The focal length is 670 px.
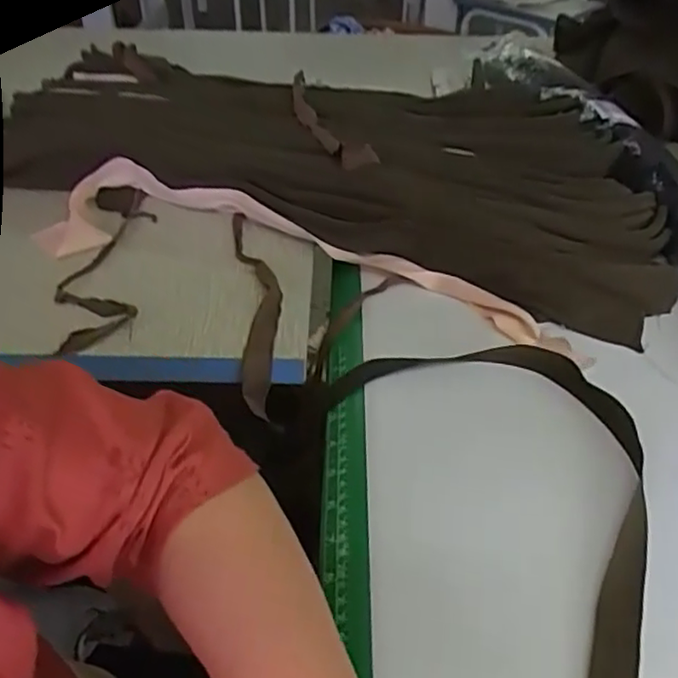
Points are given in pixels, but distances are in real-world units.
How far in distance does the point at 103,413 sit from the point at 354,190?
1.191ft

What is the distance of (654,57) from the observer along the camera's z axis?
0.746m

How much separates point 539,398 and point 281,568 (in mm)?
246

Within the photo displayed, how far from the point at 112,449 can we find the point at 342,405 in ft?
0.671

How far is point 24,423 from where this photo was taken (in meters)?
0.281

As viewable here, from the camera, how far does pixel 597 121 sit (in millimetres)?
740

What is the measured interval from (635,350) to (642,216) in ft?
0.471

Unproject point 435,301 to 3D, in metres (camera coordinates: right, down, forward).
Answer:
(0.082, -0.031, 0.568)

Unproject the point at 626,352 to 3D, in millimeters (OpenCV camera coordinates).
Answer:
(220, 10, 517)

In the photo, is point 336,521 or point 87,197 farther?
point 87,197

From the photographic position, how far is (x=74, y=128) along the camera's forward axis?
0.730 m

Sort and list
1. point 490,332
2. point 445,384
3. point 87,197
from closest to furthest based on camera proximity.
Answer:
point 445,384, point 490,332, point 87,197

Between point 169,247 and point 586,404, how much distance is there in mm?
382

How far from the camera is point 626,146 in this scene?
666 millimetres

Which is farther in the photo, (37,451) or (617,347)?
(617,347)

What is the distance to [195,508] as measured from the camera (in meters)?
0.317

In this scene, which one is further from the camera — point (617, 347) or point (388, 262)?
point (388, 262)

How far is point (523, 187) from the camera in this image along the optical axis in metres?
0.616

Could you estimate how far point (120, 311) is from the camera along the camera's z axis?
1.753 ft

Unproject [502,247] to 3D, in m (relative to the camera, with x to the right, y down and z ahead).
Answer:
(0.136, -0.076, 0.560)

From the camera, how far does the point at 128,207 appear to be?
0.682 m

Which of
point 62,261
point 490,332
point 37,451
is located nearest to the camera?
point 37,451

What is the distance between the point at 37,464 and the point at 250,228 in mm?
414
